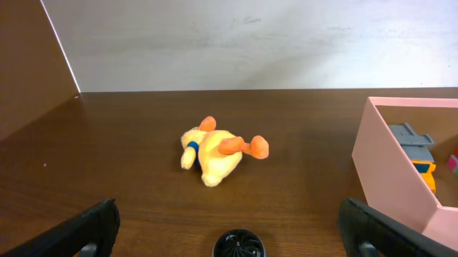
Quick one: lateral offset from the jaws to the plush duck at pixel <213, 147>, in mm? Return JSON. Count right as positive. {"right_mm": -22}
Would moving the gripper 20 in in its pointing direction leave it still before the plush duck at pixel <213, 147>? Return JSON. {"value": false}
